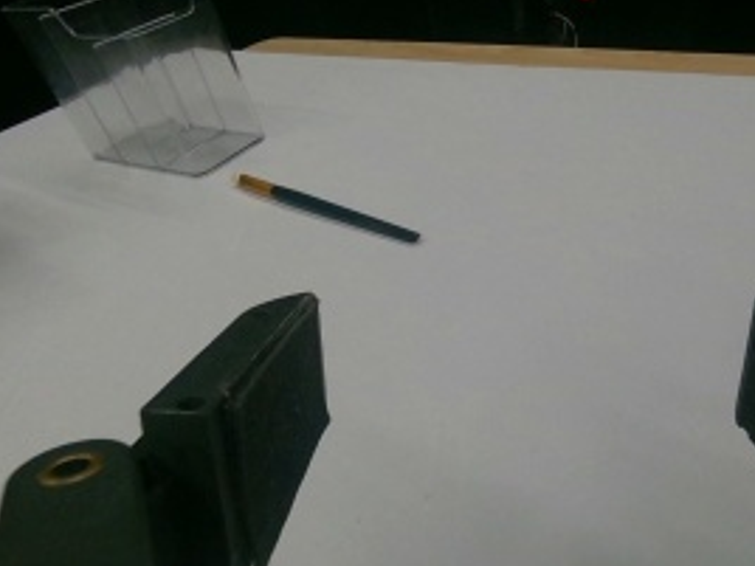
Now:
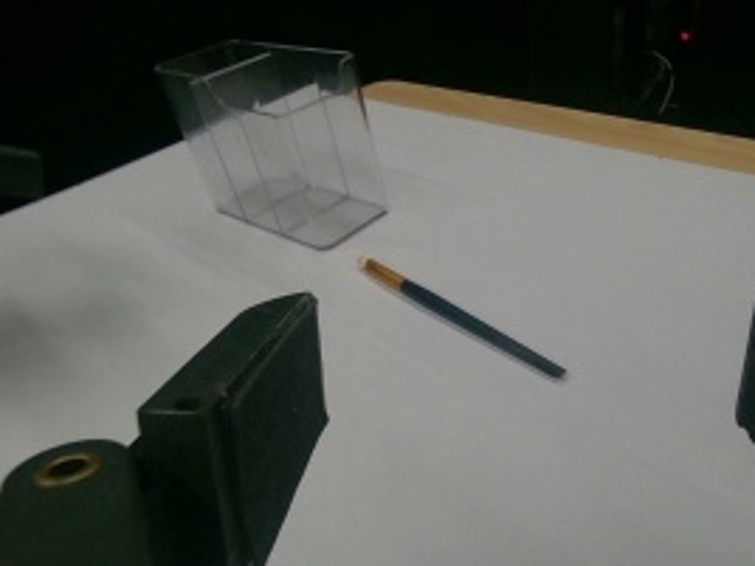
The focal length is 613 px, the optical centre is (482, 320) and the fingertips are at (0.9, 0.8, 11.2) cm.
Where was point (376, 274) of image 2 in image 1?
[248, 187]
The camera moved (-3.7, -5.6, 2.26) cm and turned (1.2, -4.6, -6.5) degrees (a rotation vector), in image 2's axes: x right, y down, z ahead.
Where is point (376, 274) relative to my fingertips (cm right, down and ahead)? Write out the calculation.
Match in image 1: (248, 187)
Lens distortion: small
Without the rotation = (248, 187) rotated by (-1.2, 4.6, 6.5) degrees = (319, 182)
Shift in y = 182 - 274 = -92 px
Pixels from centre = 182 - 320 = -138 px
Depth = (focal length * move down - pixels from centre * move ahead) / shift = (613 * (-5.6) - (-138) * 2.26) / (-92) = (-3432.8 - (-311.88)) / (-92) = -3120.92 / (-92) = 33.9 cm
Right of the camera = (x - centre x) * depth / focal length = (376 - 482) * 33.9 / 613 = -5.9 cm
Down from the camera = (y - centre y) * depth / focal length = (274 - 320) * 33.9 / 613 = -2.5 cm
From the fingertips = (right, down, depth) - fingertips = (-5.9, -2.5, 33.9) - (0.9, 0.8, 11.2) = (-6.8, -3.3, 22.7) cm
Would closing now pinch that exact spot? no
